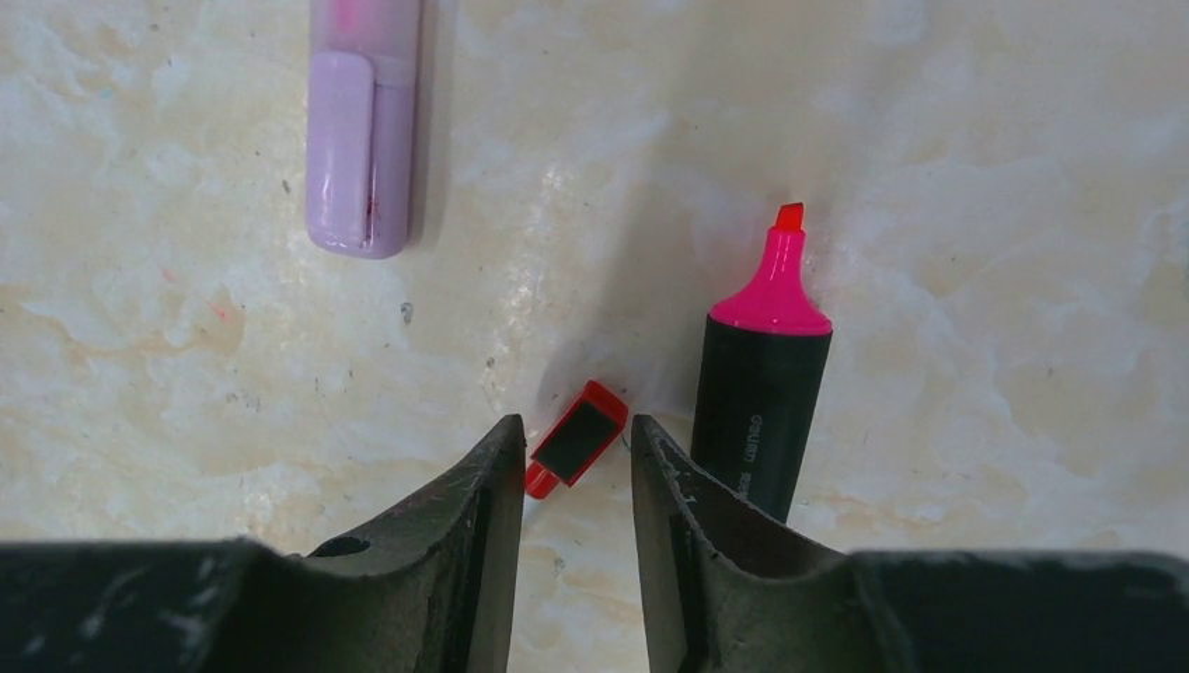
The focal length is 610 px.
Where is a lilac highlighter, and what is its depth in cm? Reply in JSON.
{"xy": [365, 28], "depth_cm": 12.7}
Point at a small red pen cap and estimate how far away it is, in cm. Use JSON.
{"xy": [588, 428], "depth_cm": 14.8}
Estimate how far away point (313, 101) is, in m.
0.13
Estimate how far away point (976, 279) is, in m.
0.14
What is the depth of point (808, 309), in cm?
13.3
